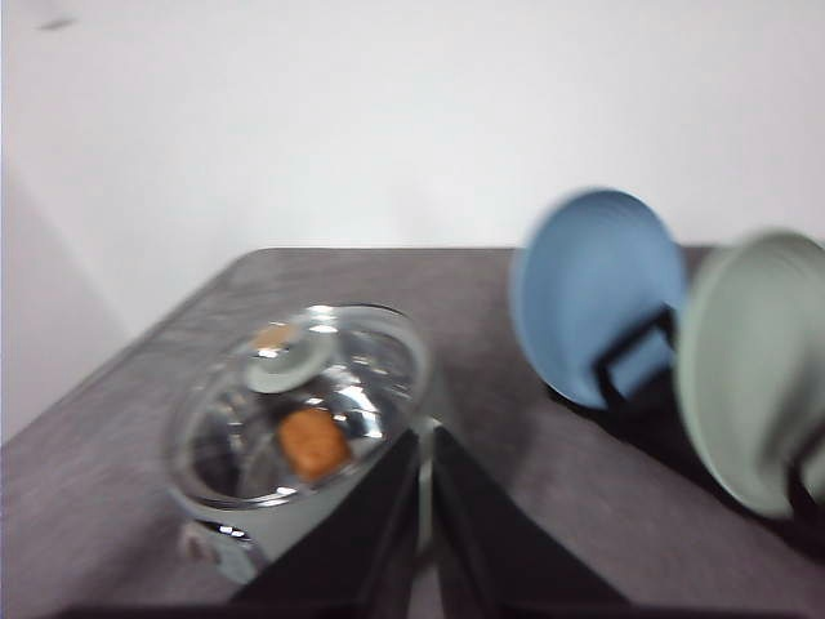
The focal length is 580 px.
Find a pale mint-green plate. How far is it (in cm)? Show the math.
Position in the image: (752, 335)
Endpoints: (750, 237), (750, 508)
Size in the image = 508 - 237 = 271 px
Real size ~ 18.7 cm
Distance from the camera = focal length * real size / size in the image = 580 * 18.7 / 271 = 40.0 cm
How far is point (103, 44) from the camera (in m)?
1.034
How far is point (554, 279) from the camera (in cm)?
54.2
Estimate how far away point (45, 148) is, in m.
1.303
